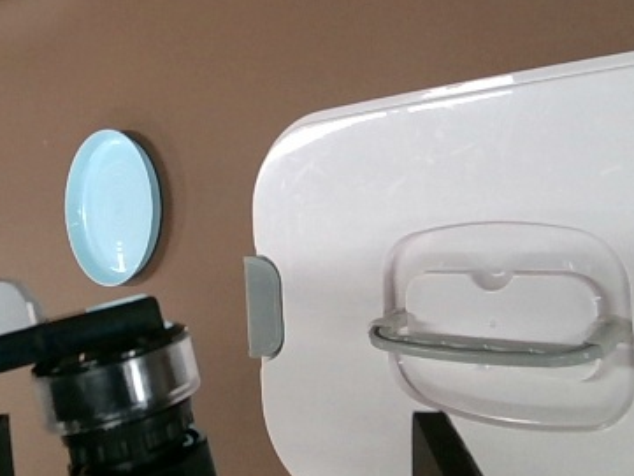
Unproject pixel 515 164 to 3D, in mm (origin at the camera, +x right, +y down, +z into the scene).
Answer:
(94, -36, 331)

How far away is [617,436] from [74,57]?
77.5cm

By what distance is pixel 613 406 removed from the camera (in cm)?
31.0

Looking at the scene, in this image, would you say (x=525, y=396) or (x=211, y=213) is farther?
(x=211, y=213)

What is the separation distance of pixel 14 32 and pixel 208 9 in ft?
1.46

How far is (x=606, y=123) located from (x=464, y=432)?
0.541 feet

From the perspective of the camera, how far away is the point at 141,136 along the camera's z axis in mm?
769

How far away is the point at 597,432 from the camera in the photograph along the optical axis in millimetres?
315

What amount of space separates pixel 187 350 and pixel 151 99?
2.163 feet

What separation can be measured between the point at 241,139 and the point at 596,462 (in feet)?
1.46

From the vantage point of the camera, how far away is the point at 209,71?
69.0cm

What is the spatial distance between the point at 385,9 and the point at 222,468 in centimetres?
47.5

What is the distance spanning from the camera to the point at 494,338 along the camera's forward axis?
34.3 centimetres

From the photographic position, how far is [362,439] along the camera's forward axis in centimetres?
39.7

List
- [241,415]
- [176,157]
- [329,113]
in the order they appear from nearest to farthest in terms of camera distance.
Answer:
[329,113], [241,415], [176,157]

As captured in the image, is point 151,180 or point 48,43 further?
point 48,43

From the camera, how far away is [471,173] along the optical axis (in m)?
0.34

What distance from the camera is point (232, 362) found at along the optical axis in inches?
27.08

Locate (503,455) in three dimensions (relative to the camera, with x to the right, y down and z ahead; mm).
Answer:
(88, 104, 345)

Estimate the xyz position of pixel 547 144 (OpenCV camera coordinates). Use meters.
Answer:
(0.105, -0.044, 0.320)

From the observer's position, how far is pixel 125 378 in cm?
13.0

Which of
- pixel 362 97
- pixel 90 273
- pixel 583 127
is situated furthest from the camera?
pixel 90 273

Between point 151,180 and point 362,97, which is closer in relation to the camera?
point 362,97
